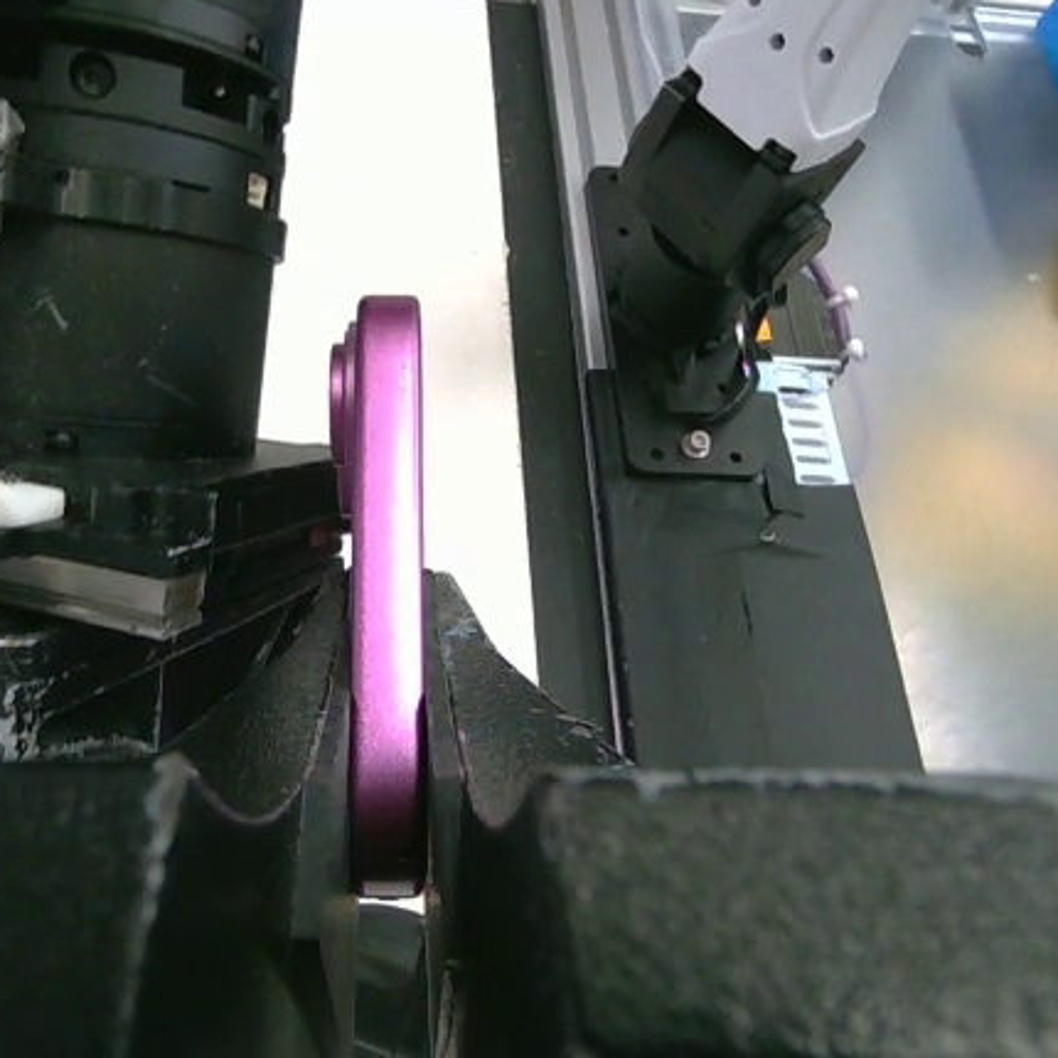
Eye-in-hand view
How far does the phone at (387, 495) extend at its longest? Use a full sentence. At its longest, the phone at (387, 495) measures roughly 2.7 in.
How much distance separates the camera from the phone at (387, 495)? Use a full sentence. From the lens, the phone at (387, 495) is about 4.5 in away.
